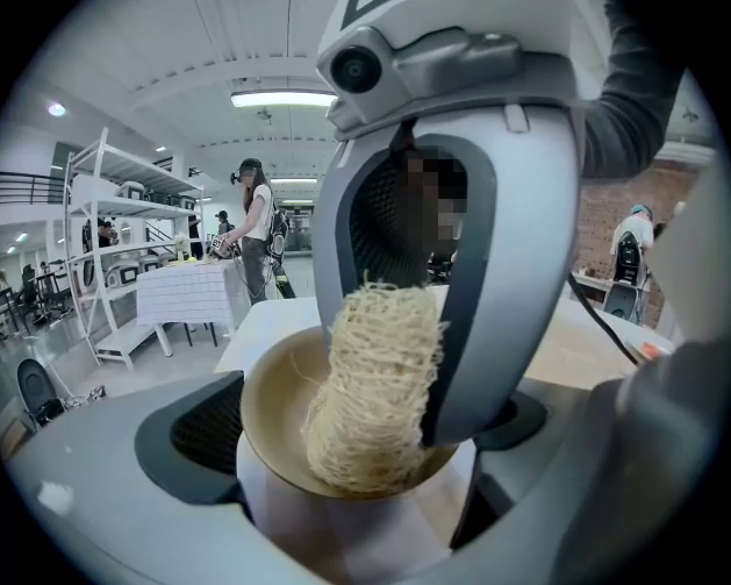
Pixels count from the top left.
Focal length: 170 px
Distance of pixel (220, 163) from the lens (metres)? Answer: 2.73 metres.
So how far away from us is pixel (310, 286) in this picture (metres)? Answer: 3.21 metres.
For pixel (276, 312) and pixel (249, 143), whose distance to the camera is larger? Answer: Pixel (249, 143).
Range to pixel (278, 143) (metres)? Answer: 2.59 metres.
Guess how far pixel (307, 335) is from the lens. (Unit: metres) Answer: 0.13 metres.
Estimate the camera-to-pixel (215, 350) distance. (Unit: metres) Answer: 1.24 metres.
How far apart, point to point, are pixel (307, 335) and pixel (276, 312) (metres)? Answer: 0.19 metres.
